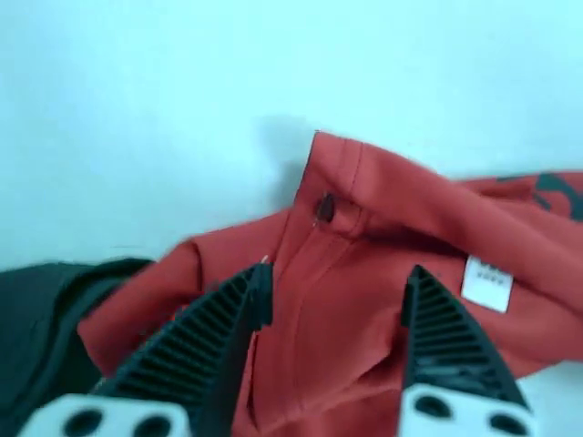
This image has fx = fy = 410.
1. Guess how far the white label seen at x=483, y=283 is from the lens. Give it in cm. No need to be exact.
16cm
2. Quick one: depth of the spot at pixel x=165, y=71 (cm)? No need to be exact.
18cm
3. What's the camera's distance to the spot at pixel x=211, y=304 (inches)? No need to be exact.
4in
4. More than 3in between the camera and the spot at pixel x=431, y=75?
yep
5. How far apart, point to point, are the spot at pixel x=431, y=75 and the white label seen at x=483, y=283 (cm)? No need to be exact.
9cm
